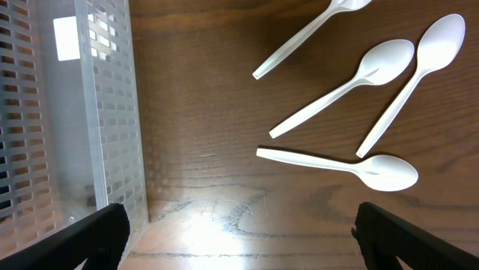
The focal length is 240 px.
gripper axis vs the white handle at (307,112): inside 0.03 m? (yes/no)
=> no
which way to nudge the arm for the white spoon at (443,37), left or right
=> right
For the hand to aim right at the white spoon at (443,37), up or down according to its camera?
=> up
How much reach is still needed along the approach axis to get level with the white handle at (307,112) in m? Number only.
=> 0.165
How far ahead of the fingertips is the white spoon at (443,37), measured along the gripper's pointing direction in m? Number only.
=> 0.183
